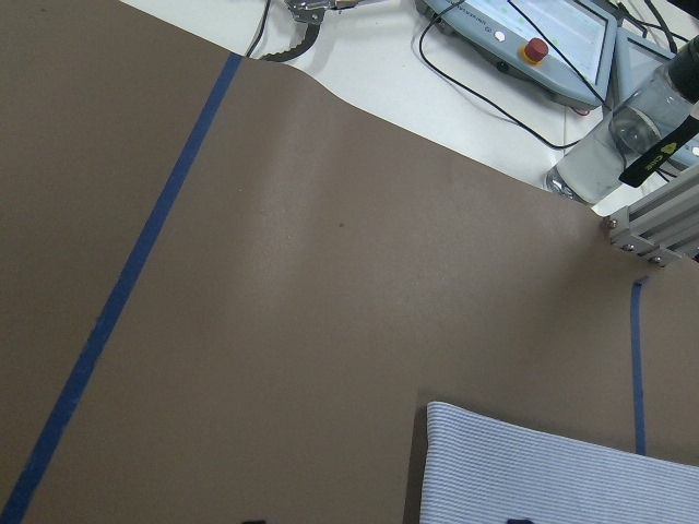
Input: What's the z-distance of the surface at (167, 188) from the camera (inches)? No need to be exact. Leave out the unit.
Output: 14
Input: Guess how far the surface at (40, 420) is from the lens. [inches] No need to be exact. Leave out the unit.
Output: 10
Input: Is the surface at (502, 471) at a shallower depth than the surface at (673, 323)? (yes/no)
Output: Yes.
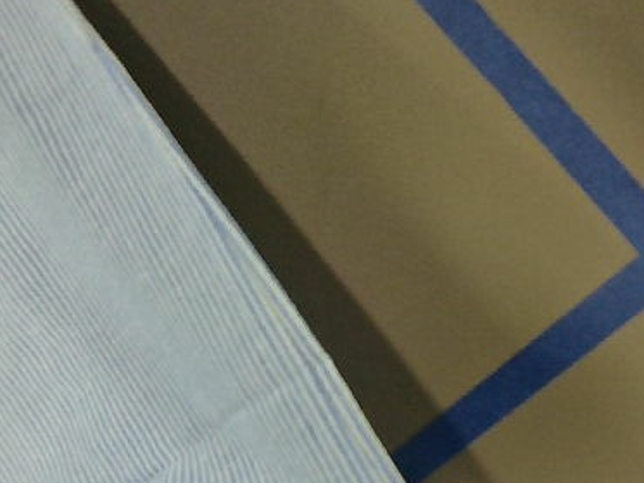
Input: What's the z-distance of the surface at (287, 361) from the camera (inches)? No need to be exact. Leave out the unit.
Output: 7
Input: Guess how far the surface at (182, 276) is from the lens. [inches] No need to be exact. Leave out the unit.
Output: 8
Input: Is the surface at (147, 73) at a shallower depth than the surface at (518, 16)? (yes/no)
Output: No.
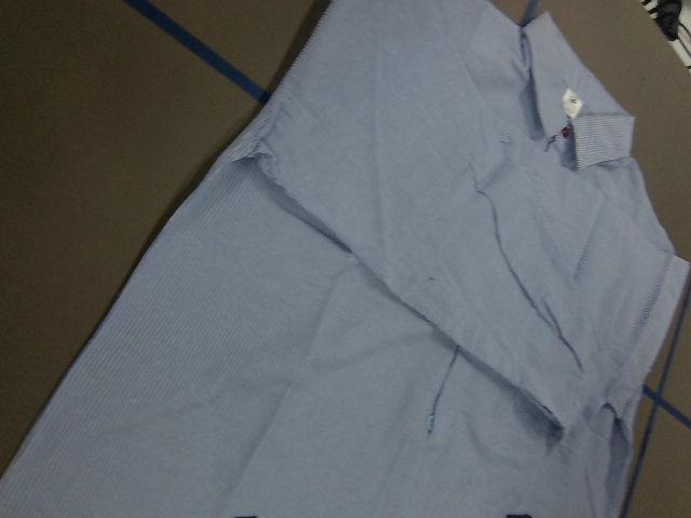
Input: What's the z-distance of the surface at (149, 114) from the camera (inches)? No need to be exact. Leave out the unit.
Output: 12
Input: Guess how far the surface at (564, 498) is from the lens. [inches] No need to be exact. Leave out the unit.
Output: 21
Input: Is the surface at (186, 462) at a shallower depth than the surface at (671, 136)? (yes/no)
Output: Yes.
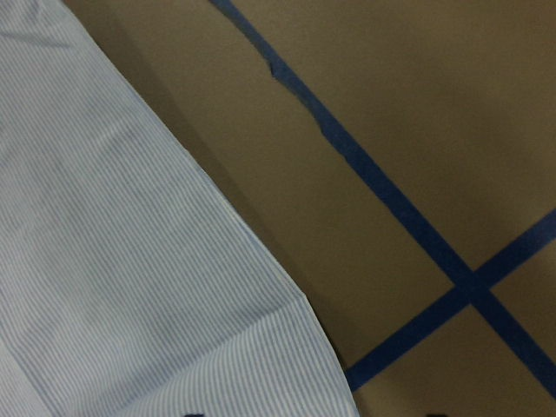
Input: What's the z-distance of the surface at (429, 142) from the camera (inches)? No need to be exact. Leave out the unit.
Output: 8
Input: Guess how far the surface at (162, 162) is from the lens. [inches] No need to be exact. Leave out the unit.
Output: 9
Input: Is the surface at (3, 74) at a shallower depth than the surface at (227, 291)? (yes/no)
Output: No.
